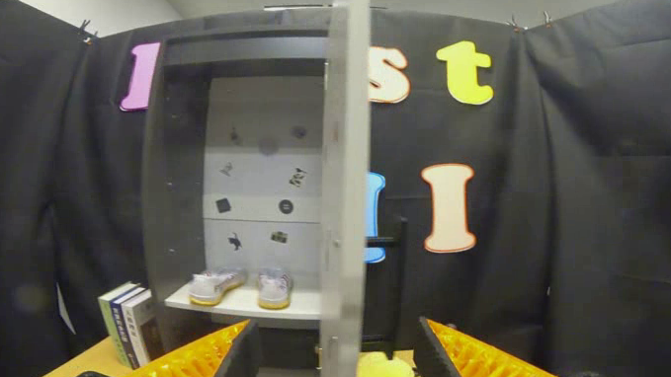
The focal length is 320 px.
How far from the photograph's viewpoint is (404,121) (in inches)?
39.21

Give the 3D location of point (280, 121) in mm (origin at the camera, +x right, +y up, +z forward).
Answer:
(-149, 206, 847)

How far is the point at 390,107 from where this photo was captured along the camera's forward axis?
3.282 feet

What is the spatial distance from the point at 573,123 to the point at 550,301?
677mm

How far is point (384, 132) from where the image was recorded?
0.997 metres

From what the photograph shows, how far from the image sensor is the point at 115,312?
599 mm

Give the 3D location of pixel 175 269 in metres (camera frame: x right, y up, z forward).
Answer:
(-0.357, -0.204, 0.638)

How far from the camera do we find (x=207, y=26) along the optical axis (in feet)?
3.256

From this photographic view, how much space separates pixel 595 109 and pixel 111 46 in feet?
5.837

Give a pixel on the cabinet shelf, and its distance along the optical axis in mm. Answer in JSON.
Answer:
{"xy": [244, 305], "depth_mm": 586}

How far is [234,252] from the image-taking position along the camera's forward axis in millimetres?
833

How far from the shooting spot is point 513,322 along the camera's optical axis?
0.903 m

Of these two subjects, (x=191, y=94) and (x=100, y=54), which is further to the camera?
(x=100, y=54)

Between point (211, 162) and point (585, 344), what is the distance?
4.409 ft

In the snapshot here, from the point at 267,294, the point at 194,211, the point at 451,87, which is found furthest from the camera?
the point at 451,87

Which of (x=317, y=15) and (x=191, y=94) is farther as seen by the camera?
(x=317, y=15)

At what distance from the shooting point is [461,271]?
3.122ft

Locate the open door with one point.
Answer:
[343, 204]

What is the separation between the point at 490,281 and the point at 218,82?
1.102 metres
